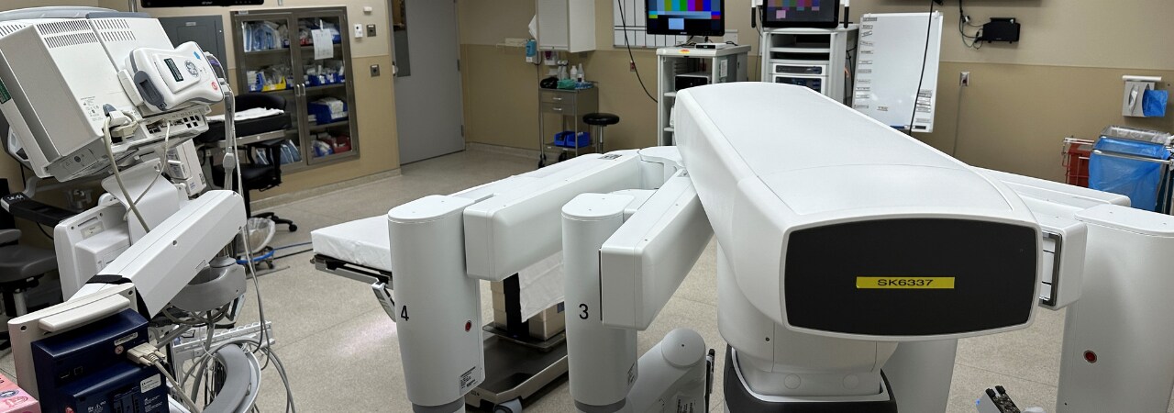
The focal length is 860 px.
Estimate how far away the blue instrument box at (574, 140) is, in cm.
732.4
